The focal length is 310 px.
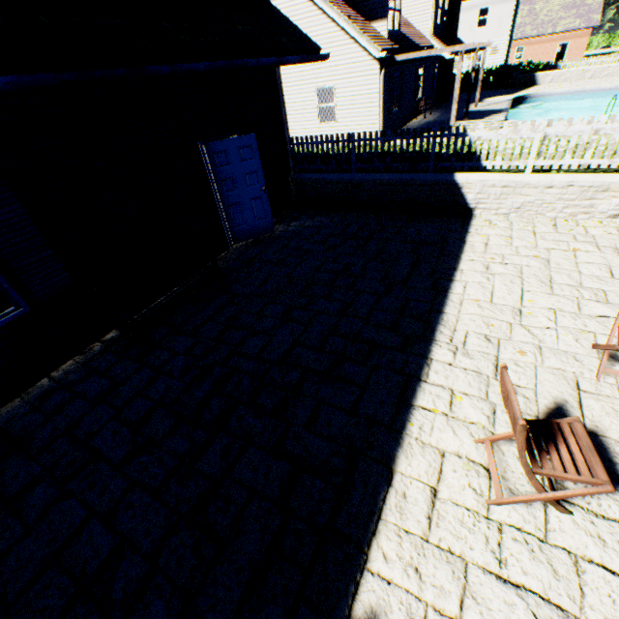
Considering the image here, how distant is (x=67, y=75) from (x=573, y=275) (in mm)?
7010

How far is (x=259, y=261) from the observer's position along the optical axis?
6.67 metres

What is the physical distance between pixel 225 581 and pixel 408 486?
1.68 metres

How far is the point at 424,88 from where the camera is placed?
19.9m

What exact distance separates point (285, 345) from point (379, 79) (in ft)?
46.0

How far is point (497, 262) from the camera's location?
18.0 feet

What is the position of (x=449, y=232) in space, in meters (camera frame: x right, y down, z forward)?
(2.99, -1.64, 6.62)

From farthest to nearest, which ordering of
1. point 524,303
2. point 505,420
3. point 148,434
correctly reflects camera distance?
point 524,303, point 148,434, point 505,420

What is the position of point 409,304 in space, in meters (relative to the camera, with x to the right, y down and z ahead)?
(1.57, -0.08, 4.86)

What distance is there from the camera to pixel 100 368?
4578 mm

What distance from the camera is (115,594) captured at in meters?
2.44

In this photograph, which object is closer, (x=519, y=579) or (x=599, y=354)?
(x=519, y=579)

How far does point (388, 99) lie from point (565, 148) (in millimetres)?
7851

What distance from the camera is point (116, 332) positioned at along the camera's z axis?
527cm

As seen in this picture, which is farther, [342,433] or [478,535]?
[342,433]

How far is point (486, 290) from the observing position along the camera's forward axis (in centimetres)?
489

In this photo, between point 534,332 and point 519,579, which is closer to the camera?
point 519,579

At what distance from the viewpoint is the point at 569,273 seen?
4973 millimetres

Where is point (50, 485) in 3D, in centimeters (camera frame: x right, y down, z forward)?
(-270, 183, 323)

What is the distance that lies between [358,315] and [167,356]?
9.63 feet

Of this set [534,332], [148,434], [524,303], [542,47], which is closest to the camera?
[148,434]

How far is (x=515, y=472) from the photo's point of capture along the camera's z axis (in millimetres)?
2770

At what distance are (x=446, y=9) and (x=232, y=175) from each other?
81.6 ft
